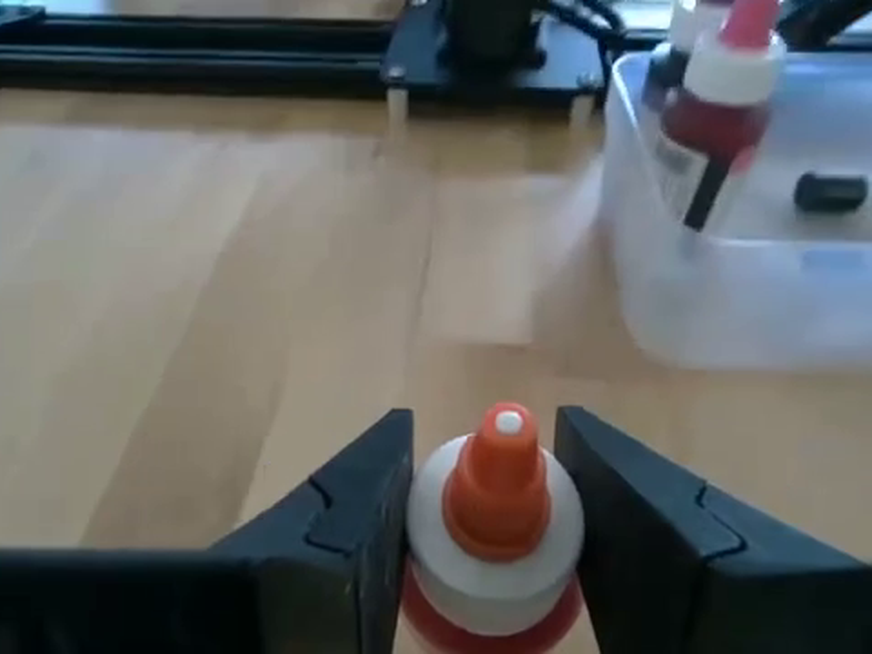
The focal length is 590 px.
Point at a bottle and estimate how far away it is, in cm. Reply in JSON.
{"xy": [491, 600], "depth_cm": 8.0}
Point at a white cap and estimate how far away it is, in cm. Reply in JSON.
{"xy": [733, 75], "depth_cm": 19.0}
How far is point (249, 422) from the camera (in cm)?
21.4
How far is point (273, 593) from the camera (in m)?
0.038
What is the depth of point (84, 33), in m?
0.403
